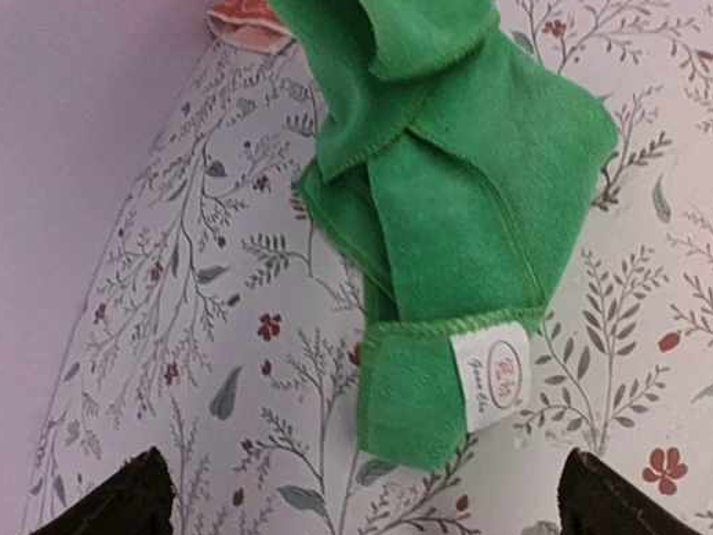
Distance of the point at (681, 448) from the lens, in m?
0.131
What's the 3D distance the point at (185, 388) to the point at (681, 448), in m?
0.254
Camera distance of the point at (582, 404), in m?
0.157
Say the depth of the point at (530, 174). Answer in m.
0.177
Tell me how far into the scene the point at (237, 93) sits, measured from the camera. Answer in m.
0.391
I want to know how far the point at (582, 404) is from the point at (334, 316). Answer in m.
0.124
